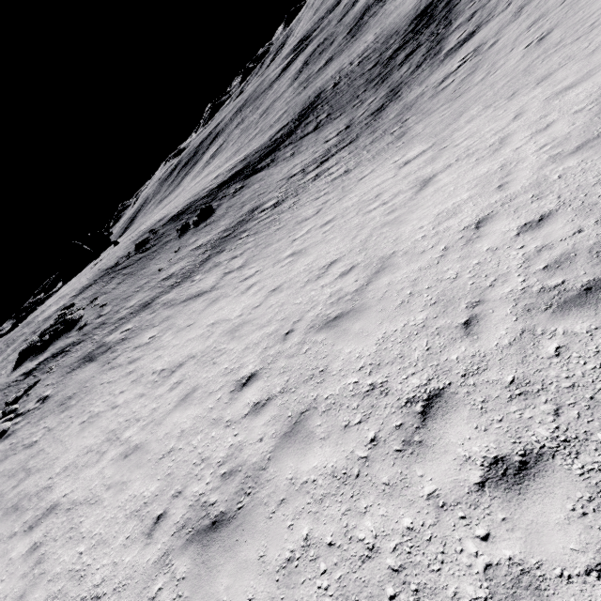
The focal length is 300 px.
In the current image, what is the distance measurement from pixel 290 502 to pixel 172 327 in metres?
11.1

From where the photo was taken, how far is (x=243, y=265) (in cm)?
1513

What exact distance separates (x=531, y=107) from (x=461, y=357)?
30.0 ft

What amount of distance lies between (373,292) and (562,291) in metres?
3.29

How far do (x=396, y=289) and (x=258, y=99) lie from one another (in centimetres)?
8949

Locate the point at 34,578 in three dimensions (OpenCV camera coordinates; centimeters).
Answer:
(-500, 523, 565)

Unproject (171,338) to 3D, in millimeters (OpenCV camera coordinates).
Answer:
(-5270, 1552, 12266)

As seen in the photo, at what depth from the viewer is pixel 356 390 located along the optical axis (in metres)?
4.72

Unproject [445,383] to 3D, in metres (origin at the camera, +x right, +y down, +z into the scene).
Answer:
(1.86, 1.07, 3.86)

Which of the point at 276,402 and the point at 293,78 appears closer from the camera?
the point at 276,402

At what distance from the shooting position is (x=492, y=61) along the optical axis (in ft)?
47.9

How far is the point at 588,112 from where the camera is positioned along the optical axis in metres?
6.69

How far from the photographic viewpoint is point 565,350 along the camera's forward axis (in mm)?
3289

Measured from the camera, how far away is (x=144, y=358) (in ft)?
39.8

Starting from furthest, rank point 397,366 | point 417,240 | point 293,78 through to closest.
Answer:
point 293,78
point 417,240
point 397,366

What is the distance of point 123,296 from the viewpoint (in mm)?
22484

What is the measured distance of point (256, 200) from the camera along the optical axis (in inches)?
988

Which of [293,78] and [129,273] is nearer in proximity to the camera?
[129,273]

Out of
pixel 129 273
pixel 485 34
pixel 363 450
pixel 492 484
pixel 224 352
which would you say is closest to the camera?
pixel 492 484

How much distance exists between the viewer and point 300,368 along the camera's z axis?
6.01m

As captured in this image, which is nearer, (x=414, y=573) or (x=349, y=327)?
(x=414, y=573)

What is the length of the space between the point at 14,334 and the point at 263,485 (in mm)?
45198

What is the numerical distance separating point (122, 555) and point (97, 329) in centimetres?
1787
